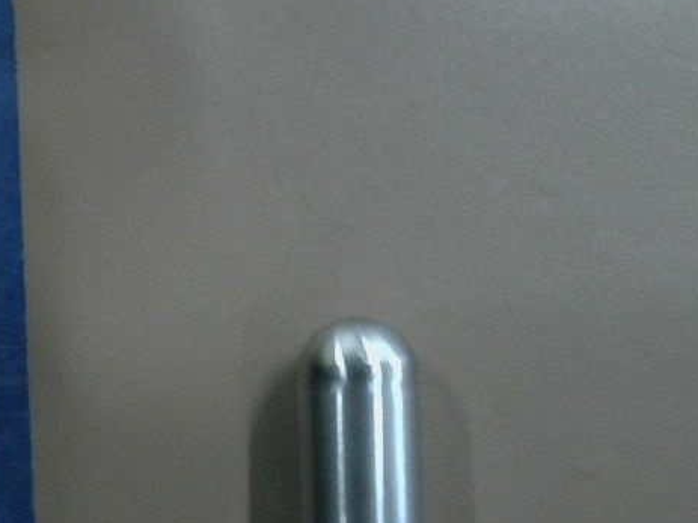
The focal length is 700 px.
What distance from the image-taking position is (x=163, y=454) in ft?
0.503

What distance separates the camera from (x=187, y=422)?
0.504ft

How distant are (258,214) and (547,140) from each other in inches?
2.60

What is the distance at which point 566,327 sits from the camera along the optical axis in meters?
0.153

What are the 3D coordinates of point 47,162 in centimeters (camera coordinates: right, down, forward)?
(-6.6, -2.2, 15.7)

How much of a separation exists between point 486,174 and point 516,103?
0.017m

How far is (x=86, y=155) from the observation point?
157 millimetres

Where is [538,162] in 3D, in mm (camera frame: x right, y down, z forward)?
(42, -22, 155)

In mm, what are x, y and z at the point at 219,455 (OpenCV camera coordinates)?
(-28, 43, 153)

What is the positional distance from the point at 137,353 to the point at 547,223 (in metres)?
0.095

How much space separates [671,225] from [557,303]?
0.101ft

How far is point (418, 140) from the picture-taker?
156 millimetres

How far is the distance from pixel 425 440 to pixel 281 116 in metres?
0.078

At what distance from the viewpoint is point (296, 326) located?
15.4 centimetres

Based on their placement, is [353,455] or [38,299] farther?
[38,299]

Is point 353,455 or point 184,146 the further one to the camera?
point 184,146

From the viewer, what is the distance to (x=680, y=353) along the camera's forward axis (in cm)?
15.2

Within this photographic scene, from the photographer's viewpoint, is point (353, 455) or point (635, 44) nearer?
point (353, 455)

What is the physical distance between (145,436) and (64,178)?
0.195 ft

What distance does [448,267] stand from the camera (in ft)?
0.506

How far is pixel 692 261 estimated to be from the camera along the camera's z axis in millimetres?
153
